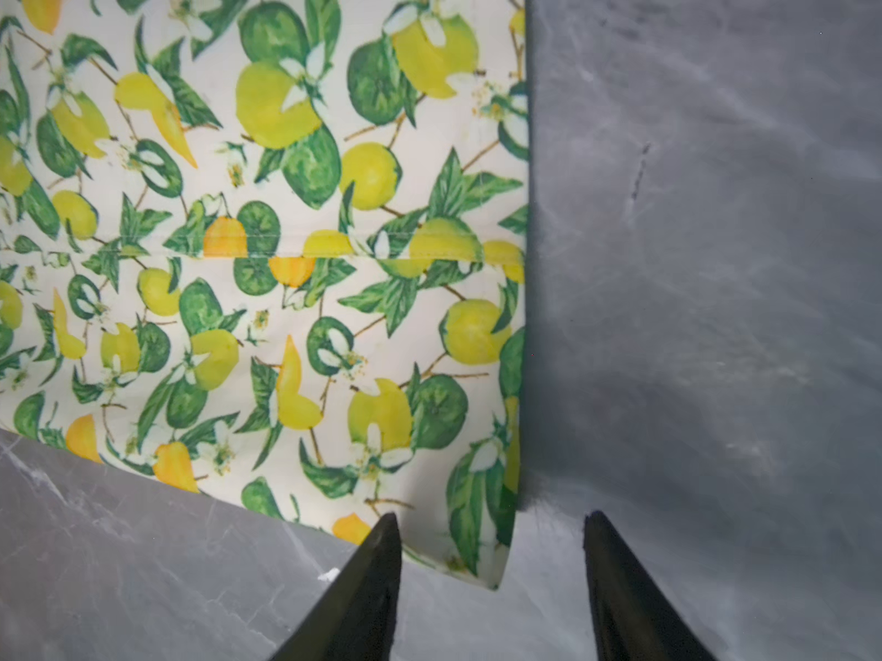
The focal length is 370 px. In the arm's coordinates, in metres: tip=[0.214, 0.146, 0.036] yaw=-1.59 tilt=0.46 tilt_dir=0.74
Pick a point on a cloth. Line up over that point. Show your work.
Cloth: at (253, 173)
Going straight down, the gripper lands at: (501, 504)
Offset right in the image: about -0.091 m
Offset up in the image: about 0.092 m
Image right, in the arm's axes = (cos(yaw), sin(yaw)) = (cos(-1.59), sin(-1.59)) = (-0.019, -1.000)
Image up, in the arm's axes = (-sin(yaw), cos(yaw)) = (1.000, -0.019)
Move = offset right * image right + offset up * image up = -0.091 * (-0.019, -1.000) + 0.092 * (1.000, -0.019) = (0.094, 0.089) m
Target = tip + move = (0.214, 0.146) + (0.094, 0.089) = (0.308, 0.235) m
Distance to move = sqrt(0.094^2 + 0.089^2) = 0.129 m
Lined up to begin with (within 0.02 m)? 0.129 >= 0.02, so no
